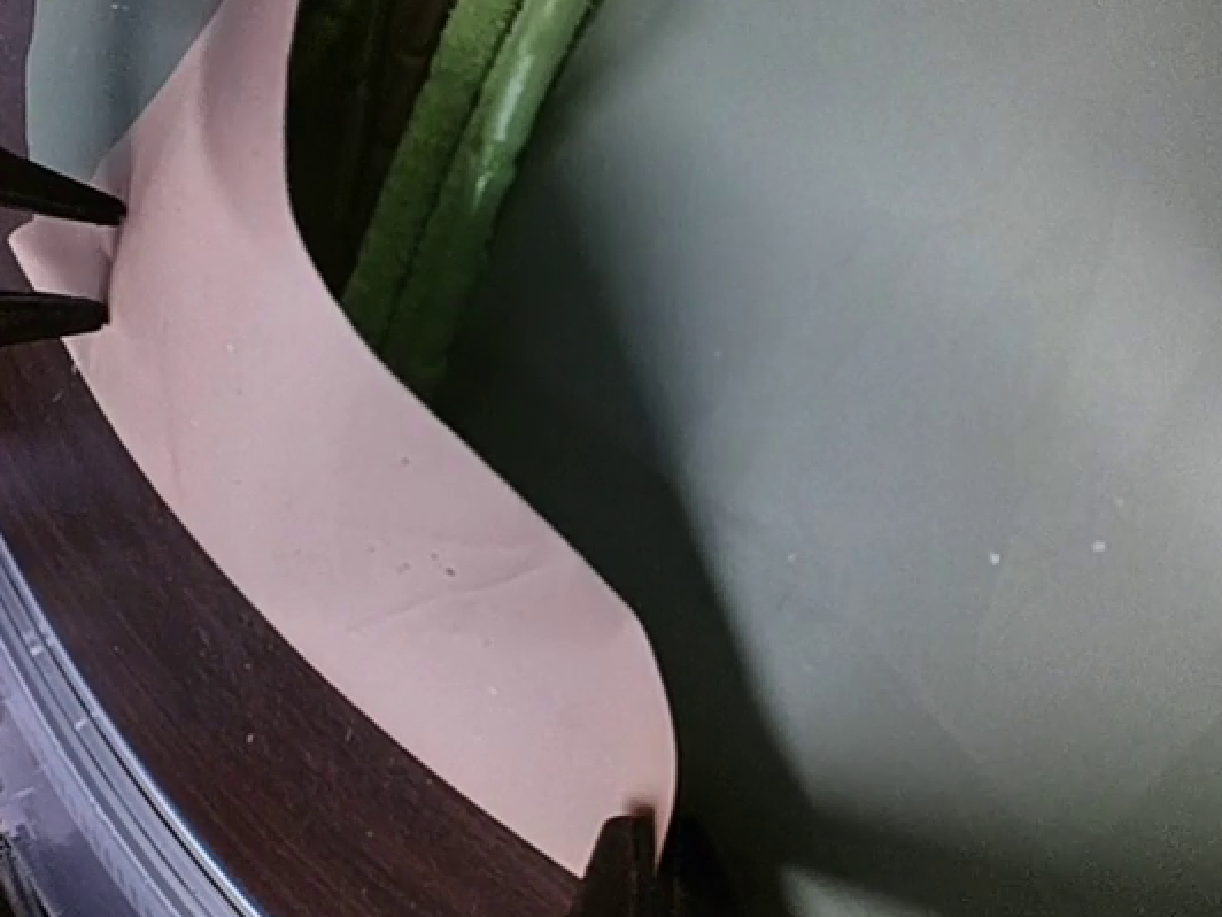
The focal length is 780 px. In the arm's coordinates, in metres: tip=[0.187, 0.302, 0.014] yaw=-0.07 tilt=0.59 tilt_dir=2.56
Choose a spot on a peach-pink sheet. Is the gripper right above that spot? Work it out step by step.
Peach-pink sheet: at (364, 529)
Where the gripper would land: (664, 840)
Error right in the image ≈ -0.048 m
Error up in the image ≈ 0.039 m
Image right, in the arm's axes = (cos(yaw), sin(yaw)) = (cos(-0.07), sin(-0.07)) = (0.998, -0.070)
Image up, in the arm's axes = (-sin(yaw), cos(yaw)) = (0.070, 0.998)
Move = error right × image right + error up × image up = -0.048 × (0.998, -0.070) + 0.039 × (0.070, 0.998) = (-0.045, 0.042) m
New position = tip + move = (0.187, 0.302) + (-0.045, 0.042) = (0.142, 0.344) m
Length of the move = √((-0.045)² + 0.042²) = 0.062 m
Lined up (within 0.02 m)? 0.062 ≥ 0.02, so no
